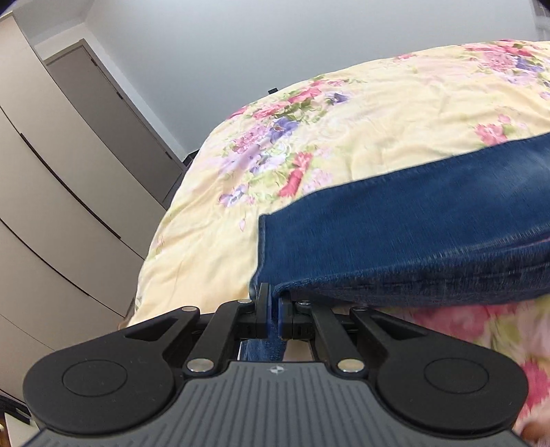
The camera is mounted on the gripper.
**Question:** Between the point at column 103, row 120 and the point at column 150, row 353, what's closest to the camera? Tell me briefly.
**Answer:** The closer one is the point at column 150, row 353.

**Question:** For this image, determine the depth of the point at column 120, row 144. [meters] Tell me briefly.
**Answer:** Around 1.97 meters.

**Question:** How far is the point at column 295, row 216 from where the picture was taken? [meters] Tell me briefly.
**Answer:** Close to 0.39 meters.

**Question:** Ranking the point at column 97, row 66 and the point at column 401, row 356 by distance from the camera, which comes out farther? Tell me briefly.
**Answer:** My answer is the point at column 97, row 66.

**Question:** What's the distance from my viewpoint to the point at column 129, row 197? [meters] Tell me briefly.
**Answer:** Somewhere near 1.50 meters.

